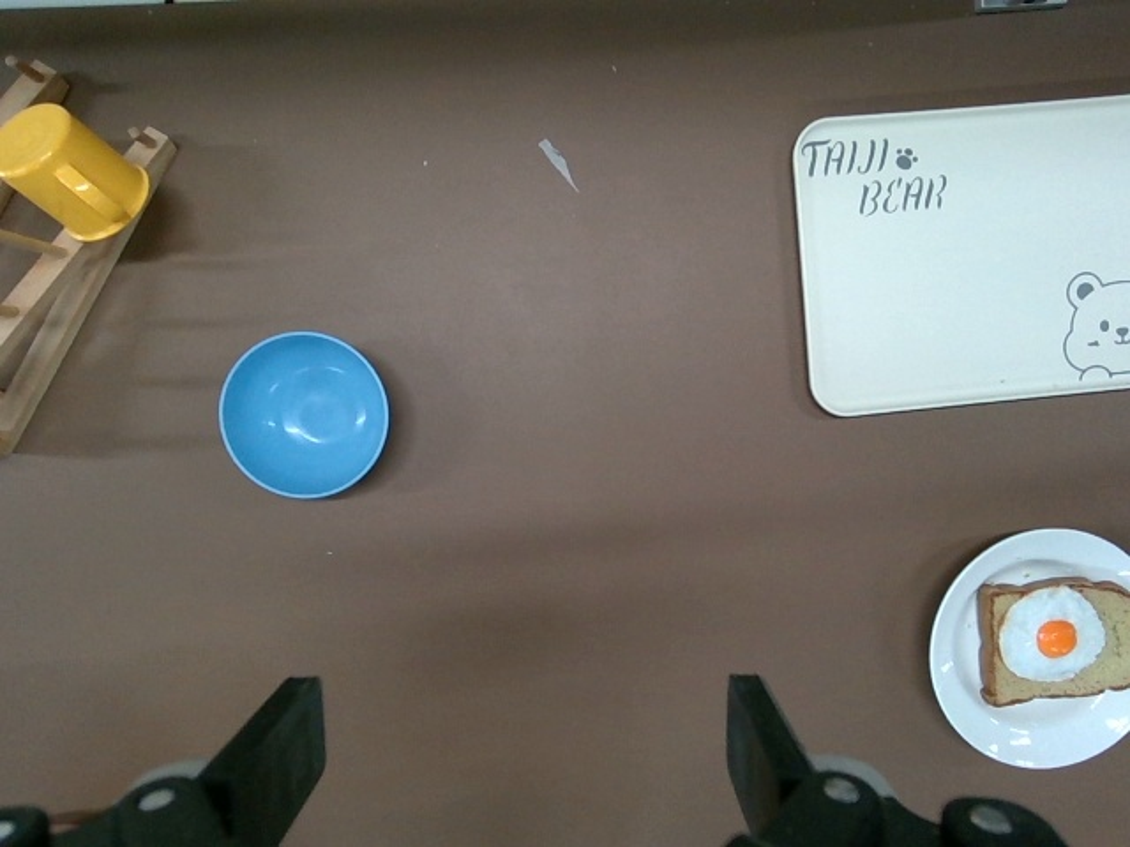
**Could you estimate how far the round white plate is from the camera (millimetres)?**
624

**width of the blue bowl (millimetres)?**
132

